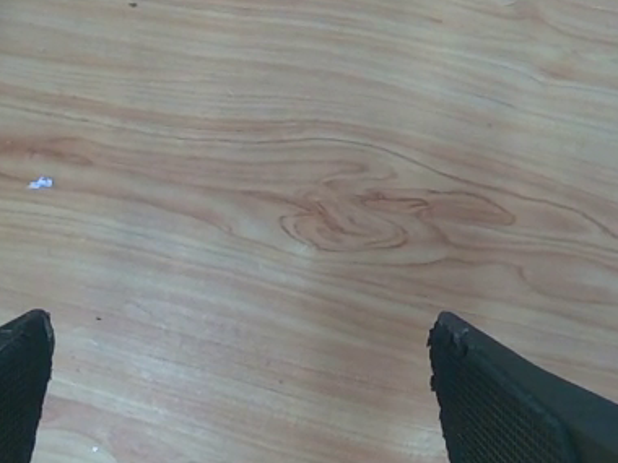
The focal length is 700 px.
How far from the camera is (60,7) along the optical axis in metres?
0.276

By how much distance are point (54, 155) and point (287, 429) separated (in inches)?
5.50

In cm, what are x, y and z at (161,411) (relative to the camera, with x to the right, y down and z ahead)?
(-5.6, 6.8, 26.1)

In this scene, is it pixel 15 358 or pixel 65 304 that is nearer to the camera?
pixel 15 358

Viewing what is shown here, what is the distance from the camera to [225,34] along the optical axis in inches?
10.52

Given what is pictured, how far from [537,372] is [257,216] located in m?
0.164

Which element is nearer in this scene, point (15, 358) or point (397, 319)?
point (15, 358)

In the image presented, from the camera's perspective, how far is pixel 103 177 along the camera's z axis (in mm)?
269

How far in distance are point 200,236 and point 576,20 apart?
15.5 cm

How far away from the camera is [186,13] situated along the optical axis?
0.270m

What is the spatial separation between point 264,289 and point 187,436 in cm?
6.2

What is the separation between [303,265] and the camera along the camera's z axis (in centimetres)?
25.8

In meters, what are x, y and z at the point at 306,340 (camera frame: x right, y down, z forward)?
(-0.001, 0.040, 0.256)

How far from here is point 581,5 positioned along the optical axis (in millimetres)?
252

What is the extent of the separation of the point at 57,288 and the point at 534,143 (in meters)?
0.186

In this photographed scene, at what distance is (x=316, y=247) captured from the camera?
25.8cm

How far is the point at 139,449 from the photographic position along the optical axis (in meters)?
0.261

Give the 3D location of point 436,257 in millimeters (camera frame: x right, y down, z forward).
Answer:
(45, 9, 252)

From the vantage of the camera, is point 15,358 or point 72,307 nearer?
point 15,358

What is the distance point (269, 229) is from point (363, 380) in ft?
0.212

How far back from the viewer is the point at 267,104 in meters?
0.263
